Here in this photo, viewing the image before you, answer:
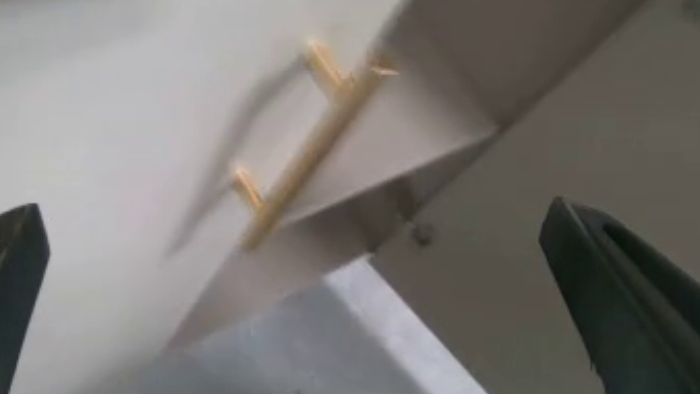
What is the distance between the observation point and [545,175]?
0.748m

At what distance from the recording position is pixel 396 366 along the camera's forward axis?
1025mm

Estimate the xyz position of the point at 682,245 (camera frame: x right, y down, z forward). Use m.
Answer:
(0.308, 0.048, 0.678)

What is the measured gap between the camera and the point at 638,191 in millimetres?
686

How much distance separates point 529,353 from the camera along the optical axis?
2.809 feet

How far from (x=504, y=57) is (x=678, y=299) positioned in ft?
2.161

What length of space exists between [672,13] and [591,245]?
0.552m

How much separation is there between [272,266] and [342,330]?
0.625 feet

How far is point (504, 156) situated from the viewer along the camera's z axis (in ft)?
2.543

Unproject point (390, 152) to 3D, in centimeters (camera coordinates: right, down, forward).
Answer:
(3.6, -4.1, 66.6)

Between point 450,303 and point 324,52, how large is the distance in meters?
0.661

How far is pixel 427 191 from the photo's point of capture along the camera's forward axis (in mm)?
873

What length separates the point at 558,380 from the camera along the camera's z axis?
0.844 metres

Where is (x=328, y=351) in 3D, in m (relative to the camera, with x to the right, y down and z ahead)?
(-0.033, 0.226, 0.976)

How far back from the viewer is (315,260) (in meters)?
0.919

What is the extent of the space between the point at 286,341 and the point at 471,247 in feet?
0.958

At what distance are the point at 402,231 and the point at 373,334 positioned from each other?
0.641ft

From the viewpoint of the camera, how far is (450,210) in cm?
85.6
